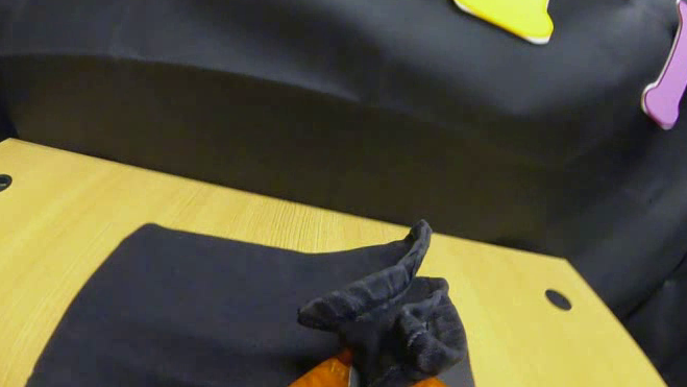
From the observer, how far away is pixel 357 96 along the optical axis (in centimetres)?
35.9

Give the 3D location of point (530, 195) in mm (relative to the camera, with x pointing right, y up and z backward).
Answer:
(279, 1, -445)

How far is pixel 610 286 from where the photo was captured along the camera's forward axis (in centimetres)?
60.6

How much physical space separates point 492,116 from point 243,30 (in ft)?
1.031

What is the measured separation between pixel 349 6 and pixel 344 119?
148 mm

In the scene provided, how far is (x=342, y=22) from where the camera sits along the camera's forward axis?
1.033 ft

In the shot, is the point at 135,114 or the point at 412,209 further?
the point at 412,209

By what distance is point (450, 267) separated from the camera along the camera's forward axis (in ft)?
1.336

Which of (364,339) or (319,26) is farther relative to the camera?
(319,26)

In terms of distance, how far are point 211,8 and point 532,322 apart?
1.869ft

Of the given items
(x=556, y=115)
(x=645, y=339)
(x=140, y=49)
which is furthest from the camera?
(x=645, y=339)

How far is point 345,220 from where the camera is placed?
0.439 metres

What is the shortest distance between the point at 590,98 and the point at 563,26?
128mm

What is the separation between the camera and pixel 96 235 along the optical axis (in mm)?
290

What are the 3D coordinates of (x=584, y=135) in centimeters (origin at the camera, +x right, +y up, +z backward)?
(35.1, 10.9, -39.4)

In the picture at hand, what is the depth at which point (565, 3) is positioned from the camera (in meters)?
0.295

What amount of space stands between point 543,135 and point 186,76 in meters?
0.460

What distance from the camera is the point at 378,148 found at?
39.4cm

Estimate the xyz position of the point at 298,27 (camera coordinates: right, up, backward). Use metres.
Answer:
(-0.052, 0.202, -0.316)

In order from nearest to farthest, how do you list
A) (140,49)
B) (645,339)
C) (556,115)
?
1. (140,49)
2. (556,115)
3. (645,339)

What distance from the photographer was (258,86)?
34.5 cm

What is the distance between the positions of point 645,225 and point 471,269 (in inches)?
19.95

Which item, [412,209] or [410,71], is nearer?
[410,71]
